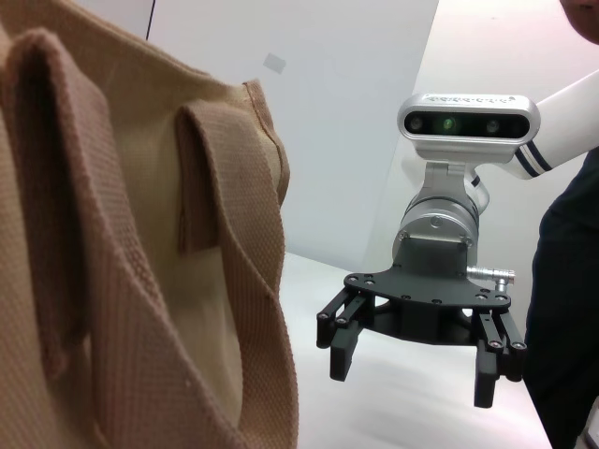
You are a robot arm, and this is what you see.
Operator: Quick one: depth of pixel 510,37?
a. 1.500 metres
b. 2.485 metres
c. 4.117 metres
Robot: a.
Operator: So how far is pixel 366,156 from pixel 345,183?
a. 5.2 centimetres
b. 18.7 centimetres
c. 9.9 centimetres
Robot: a.
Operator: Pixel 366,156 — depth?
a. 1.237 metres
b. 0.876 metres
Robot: b.
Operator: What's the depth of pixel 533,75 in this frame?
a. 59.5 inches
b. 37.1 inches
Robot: a.
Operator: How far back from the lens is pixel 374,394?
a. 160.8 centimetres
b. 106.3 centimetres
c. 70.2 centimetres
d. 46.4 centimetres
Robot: d.
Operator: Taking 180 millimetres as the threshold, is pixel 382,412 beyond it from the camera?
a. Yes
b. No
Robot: a.
